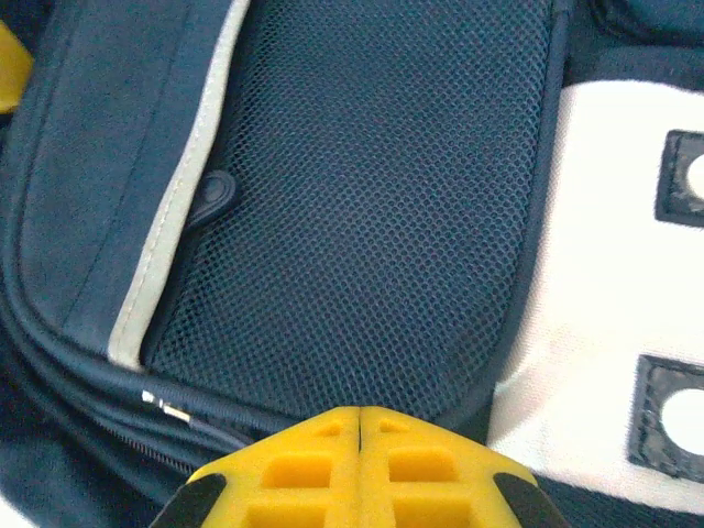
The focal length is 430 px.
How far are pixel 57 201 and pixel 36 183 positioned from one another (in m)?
0.011

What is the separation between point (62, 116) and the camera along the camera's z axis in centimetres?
15.5

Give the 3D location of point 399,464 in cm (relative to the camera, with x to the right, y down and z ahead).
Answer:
(0.8, 3.4, 7.1)

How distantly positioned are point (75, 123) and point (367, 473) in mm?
160

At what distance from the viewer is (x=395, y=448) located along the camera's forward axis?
0.071 metres

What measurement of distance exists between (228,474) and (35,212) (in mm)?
134

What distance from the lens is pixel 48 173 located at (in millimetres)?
151

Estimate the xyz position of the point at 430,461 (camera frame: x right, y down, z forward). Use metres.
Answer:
(0.013, 0.033, 0.072)

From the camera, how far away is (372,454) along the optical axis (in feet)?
0.227

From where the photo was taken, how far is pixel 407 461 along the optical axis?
7.2cm

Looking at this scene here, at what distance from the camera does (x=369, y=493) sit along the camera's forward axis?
59mm

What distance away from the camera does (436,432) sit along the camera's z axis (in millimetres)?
76

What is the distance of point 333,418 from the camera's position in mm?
84
